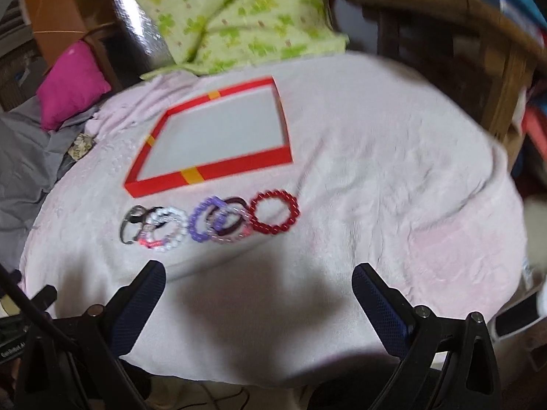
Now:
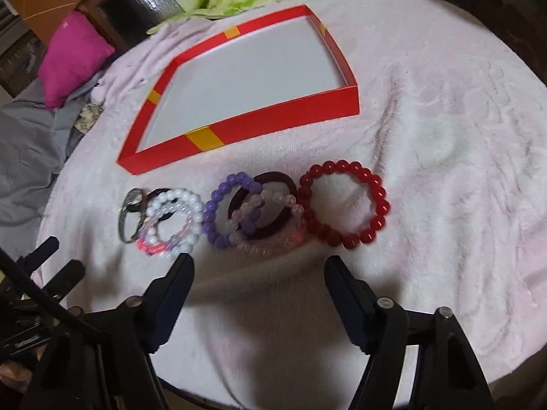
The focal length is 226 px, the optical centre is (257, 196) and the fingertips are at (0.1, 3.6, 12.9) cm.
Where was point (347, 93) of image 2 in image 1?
[285, 151]
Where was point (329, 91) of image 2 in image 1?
[273, 149]
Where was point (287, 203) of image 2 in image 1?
[241, 214]
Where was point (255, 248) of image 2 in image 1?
[220, 239]
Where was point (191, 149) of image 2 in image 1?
[181, 182]
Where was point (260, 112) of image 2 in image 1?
[229, 161]
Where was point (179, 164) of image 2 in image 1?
[172, 191]
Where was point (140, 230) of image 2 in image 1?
[141, 233]
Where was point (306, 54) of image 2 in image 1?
[265, 120]
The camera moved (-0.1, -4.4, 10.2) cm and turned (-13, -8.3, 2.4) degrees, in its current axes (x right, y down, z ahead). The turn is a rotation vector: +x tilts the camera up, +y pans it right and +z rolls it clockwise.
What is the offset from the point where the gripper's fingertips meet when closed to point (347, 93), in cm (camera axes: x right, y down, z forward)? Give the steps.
Same point in image 1: (285, 151)
Lens distortion: too large to triangulate
Depth ≈ 15.0 cm
Right of the camera ≈ 6.9 cm
Down from the camera ≈ -7.9 cm
From the fingertips = (right, down, depth) − fingertips = (6.9, -7.9, 15.0) − (0.1, 3.6, 12.9) = (6.8, -11.5, 2.1) cm
Would the fingertips close on that exact spot? no
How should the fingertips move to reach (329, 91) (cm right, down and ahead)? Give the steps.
Same point in image 1: (273, 149)
Lens distortion: too large to triangulate
Depth ≈ 15.1 cm
Right of the camera ≈ 5.4 cm
Down from the camera ≈ -7.9 cm
From the fingertips = (right, down, depth) − fingertips = (5.4, -7.9, 15.1) − (0.1, 3.6, 12.9) = (5.3, -11.5, 2.2) cm
Would the fingertips close on that exact spot? no
